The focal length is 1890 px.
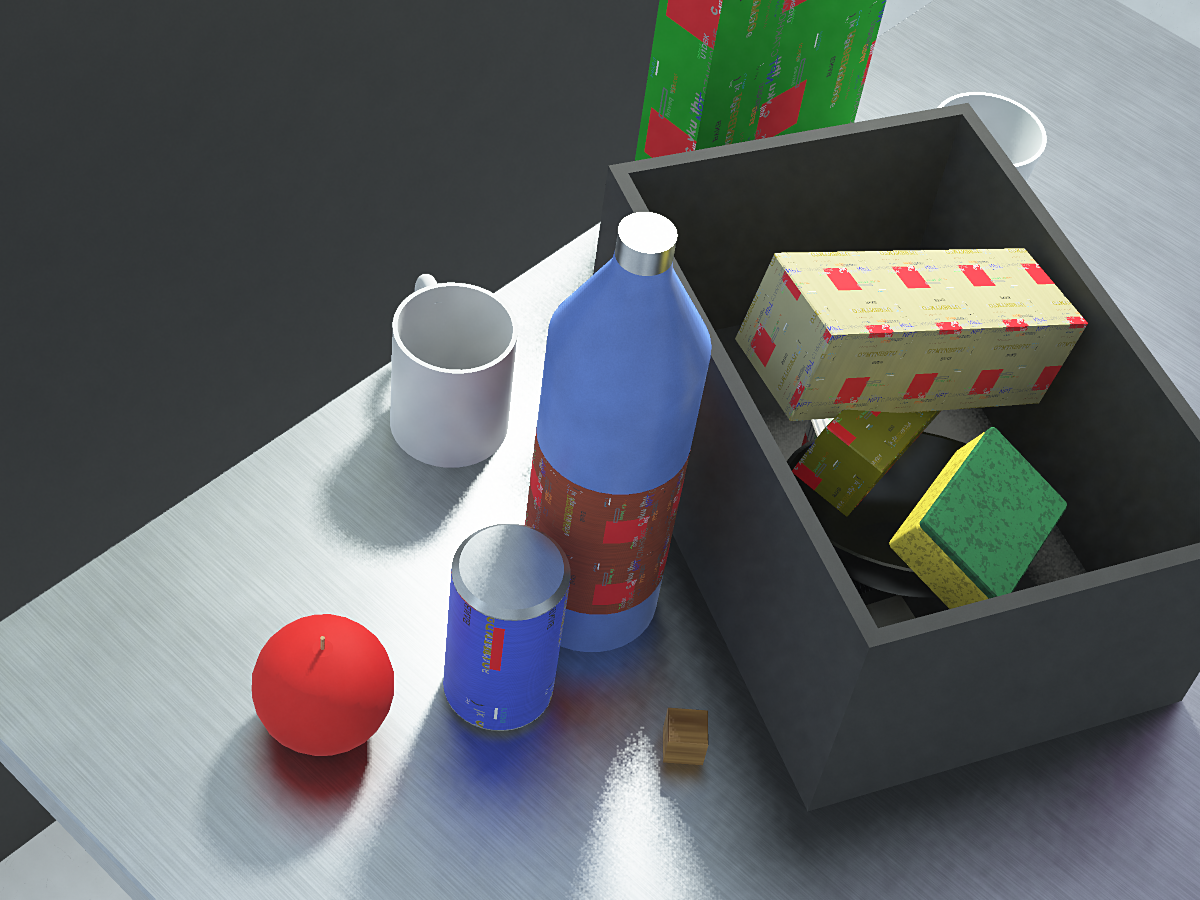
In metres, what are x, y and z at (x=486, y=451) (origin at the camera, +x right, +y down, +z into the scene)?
(-0.075, 0.001, 1.240)

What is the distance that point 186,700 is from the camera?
3.624 ft

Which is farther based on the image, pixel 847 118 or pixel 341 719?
pixel 847 118

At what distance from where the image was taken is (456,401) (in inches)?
46.77

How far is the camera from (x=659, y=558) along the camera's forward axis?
3.650 feet

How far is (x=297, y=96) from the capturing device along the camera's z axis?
1.632 meters

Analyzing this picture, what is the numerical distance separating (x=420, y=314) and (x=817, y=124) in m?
0.390

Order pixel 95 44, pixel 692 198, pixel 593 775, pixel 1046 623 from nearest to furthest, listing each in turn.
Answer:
1. pixel 1046 623
2. pixel 593 775
3. pixel 692 198
4. pixel 95 44

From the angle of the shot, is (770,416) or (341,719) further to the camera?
(770,416)

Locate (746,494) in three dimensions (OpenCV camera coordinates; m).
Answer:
(0.084, 0.026, 1.086)

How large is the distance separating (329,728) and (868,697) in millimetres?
296

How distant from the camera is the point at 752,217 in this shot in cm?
126.2

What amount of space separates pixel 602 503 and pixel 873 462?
0.541ft

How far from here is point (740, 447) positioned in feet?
3.541

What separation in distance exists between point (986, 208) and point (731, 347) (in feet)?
0.660

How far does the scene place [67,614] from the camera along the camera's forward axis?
3.721 feet

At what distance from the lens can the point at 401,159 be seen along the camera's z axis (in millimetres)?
1808
